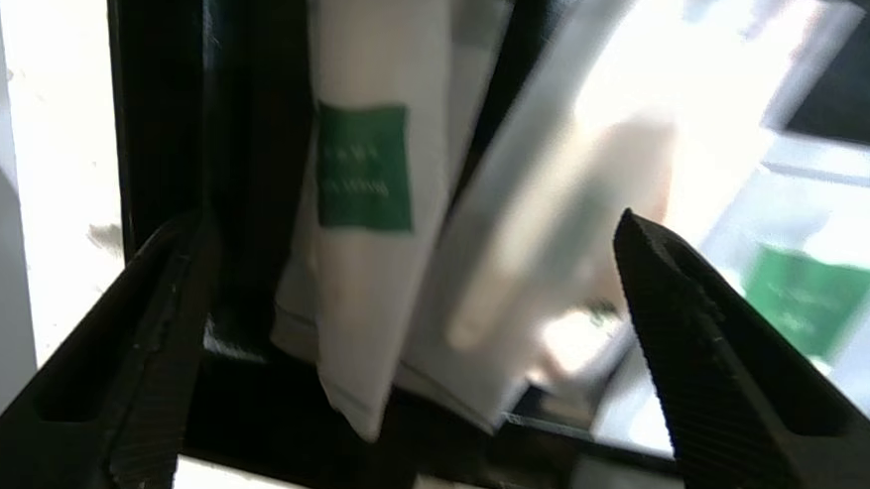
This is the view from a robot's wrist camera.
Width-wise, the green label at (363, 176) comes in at 2 centimeters.
